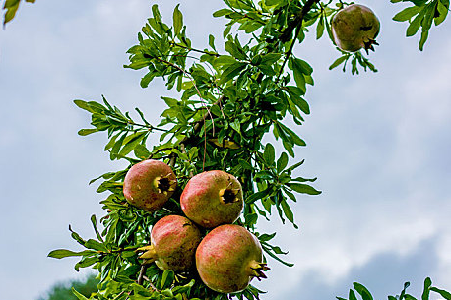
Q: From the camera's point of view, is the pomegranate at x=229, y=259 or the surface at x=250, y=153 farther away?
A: the surface at x=250, y=153
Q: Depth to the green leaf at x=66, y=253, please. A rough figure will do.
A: approximately 1056 millimetres
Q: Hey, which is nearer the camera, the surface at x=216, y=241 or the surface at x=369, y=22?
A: the surface at x=216, y=241
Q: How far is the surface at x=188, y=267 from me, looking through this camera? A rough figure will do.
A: approximately 1008 millimetres
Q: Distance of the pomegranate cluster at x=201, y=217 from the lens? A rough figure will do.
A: approximately 1000 millimetres
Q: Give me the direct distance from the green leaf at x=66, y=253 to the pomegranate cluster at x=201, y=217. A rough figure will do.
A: approximately 210 millimetres
